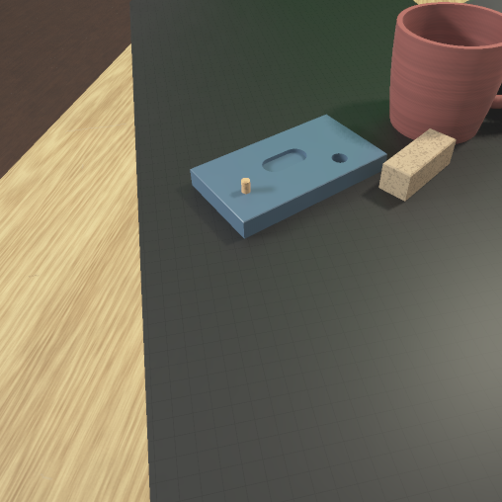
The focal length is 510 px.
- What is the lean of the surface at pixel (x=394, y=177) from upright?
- 0°.
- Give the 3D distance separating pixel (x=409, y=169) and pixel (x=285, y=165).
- 0.08 metres.
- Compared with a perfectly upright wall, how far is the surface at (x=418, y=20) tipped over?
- 1°.
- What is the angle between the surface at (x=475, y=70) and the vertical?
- 2°.
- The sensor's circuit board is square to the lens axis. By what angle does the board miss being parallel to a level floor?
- 44°.
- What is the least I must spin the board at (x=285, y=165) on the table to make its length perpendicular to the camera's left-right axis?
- 58°.
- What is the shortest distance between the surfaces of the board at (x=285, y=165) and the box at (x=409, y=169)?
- 0.01 metres.
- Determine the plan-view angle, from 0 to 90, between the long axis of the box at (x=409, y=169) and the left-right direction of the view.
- 45°.
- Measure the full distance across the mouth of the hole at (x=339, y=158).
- 0.01 metres.
